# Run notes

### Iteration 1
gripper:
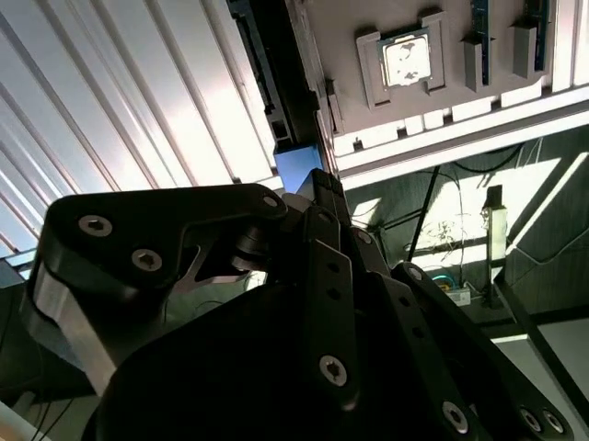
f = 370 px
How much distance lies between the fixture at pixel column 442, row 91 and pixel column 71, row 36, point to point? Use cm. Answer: 29.9
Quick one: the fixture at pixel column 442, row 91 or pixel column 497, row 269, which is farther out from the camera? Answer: pixel column 497, row 269
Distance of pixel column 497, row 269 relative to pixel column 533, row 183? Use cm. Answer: 35.4
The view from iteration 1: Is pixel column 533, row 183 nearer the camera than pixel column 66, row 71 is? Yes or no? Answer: No.

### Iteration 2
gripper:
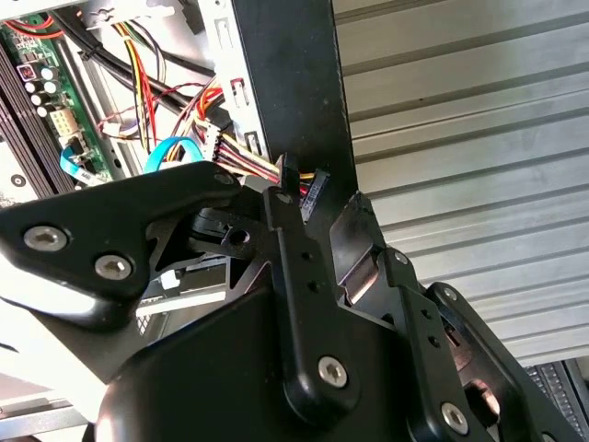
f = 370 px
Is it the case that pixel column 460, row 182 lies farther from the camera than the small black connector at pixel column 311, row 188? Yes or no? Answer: Yes.
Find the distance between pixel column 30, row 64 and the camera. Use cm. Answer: 27.1
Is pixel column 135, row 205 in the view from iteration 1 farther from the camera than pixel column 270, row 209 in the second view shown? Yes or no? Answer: No.

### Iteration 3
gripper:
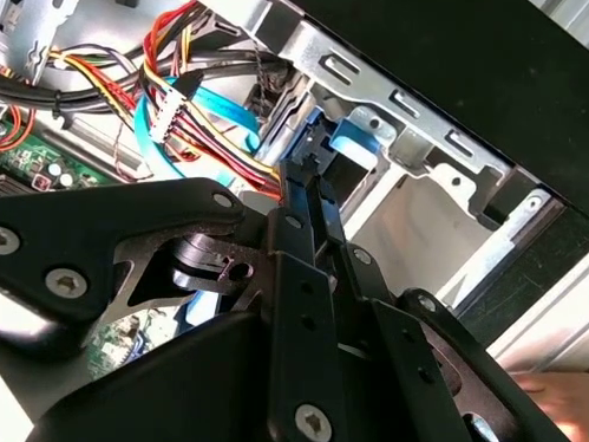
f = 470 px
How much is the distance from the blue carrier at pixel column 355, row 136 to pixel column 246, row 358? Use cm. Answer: 9.5
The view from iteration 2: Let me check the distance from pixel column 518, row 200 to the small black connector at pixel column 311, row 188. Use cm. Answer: 31.6
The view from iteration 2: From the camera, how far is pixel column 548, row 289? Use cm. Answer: 42.6
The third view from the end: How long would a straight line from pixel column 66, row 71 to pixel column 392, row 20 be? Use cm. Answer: 26.6
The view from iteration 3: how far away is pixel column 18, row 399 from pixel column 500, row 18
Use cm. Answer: 14.2
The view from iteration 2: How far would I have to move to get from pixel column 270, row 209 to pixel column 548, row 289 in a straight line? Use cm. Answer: 44.6
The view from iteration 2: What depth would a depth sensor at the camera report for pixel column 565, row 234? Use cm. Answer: 39.2
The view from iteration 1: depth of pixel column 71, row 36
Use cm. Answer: 28.7
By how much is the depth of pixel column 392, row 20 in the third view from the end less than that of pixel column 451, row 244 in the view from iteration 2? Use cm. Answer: 12.5
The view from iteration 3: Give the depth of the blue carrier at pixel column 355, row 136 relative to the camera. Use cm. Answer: 15.5
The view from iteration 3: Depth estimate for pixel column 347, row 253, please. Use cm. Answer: 12.9
